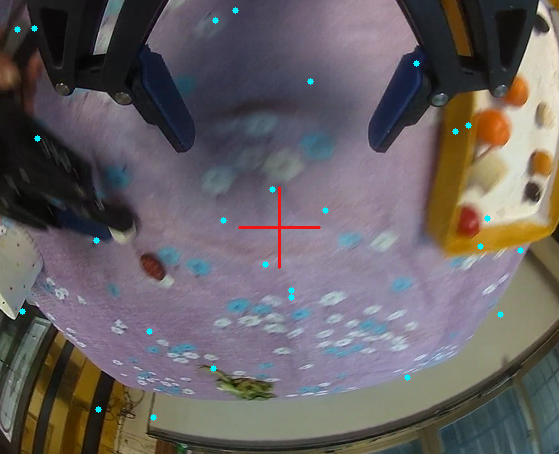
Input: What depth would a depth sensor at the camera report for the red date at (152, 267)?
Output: 20.7 cm
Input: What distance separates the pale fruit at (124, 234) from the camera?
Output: 17.1 cm
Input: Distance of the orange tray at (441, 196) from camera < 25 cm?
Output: yes
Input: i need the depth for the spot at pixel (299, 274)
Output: 22.9 cm
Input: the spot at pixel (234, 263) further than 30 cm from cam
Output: no
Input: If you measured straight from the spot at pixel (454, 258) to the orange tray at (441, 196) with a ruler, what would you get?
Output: 11.8 cm
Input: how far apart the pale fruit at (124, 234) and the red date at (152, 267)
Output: 4.8 cm
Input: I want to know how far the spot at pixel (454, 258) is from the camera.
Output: 23.3 cm
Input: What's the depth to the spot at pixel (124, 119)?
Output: 14.2 cm
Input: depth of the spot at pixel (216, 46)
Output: 12.1 cm
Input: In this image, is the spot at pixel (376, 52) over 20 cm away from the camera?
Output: no
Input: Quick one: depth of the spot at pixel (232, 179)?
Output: 17.4 cm
